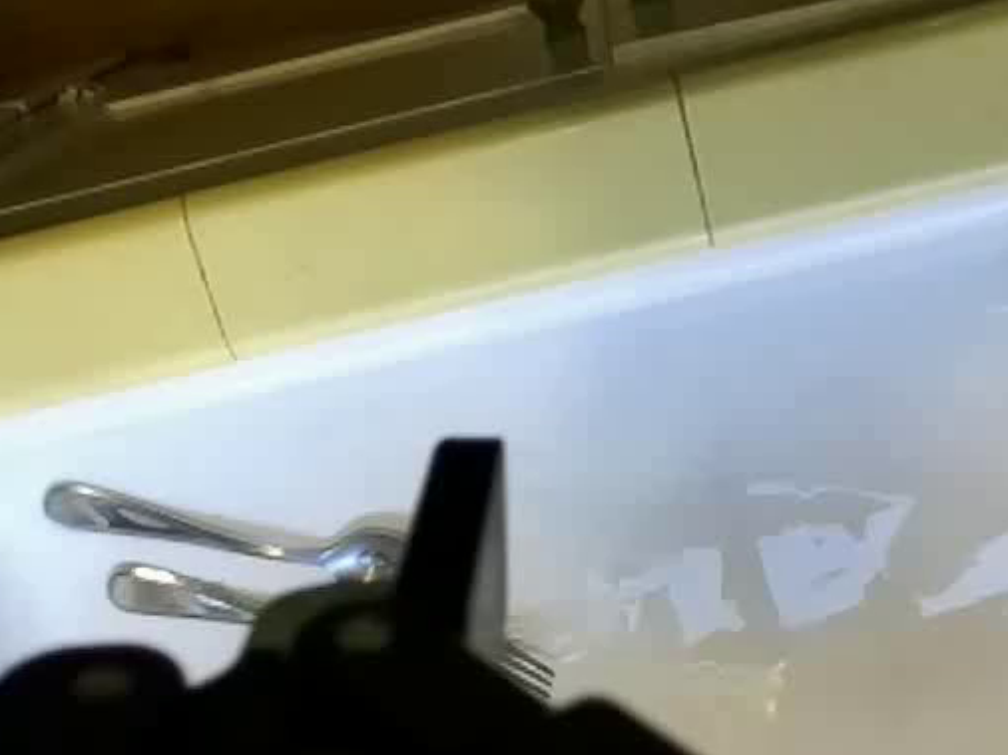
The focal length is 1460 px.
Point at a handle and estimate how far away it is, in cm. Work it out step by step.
Pixel: (86, 504)
Opposite edges: (44, 498), (309, 551)
Span in pixels = √((309 − 44)² + (551 − 498)²) = 270 px
Actual span ≈ 12.2 cm
Distance = focal length × actual span / span in pixels = 1460 × 12.2 / 270 = 66.0 cm
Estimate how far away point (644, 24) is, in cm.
54.7
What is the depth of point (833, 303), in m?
0.65
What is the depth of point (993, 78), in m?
0.44
